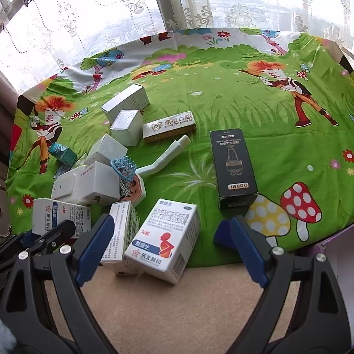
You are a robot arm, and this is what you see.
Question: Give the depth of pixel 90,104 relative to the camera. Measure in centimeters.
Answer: Approximately 36.9cm.

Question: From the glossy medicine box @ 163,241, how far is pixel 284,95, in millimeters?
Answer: Approximately 328mm.

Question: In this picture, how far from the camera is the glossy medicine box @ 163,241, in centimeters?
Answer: Approximately 12.5cm.

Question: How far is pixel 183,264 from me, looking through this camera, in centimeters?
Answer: Approximately 13.4cm.

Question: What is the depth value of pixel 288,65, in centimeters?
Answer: Approximately 30.1cm.

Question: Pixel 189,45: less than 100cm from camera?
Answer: Yes.

